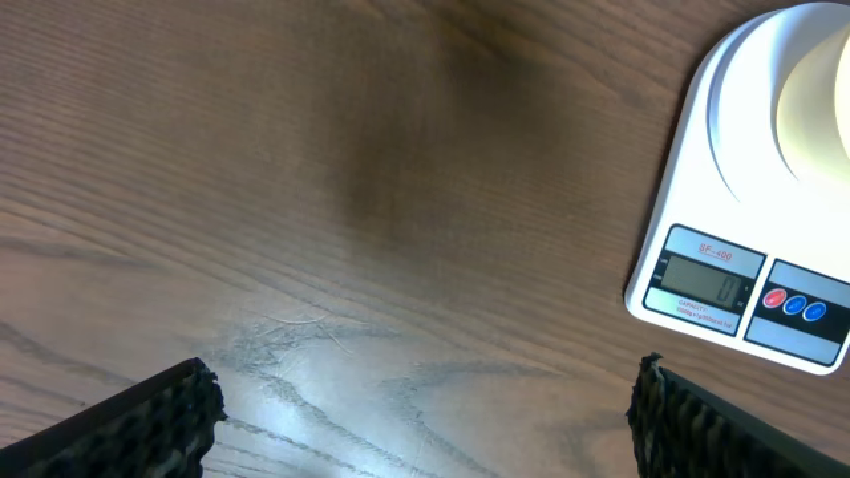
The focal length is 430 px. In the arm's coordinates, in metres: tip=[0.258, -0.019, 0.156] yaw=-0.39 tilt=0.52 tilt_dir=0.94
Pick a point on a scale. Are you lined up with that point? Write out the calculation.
Scale: at (741, 276)
Going straight down, the gripper lands at: (389, 308)
Offset right in the image ≈ 0.215 m
Offset up in the image ≈ 0.020 m
Image right, in the arm's axes = (cos(yaw), sin(yaw)) = (cos(-0.39), sin(-0.39)) = (0.925, -0.380)
Image up, in the arm's axes = (-sin(yaw), cos(yaw)) = (0.380, 0.925)
Move = offset right × image right + offset up × image up = 0.215 × (0.925, -0.380) + 0.020 × (0.380, 0.925) = (0.206, -0.063) m
Goal = tip + move = (0.258, -0.019) + (0.206, -0.063) = (0.464, -0.082) m
Length of the move = √(0.206² + (-0.063)²) = 0.215 m
Lined up (within 0.02 m)? 0.215 ≥ 0.02, so no
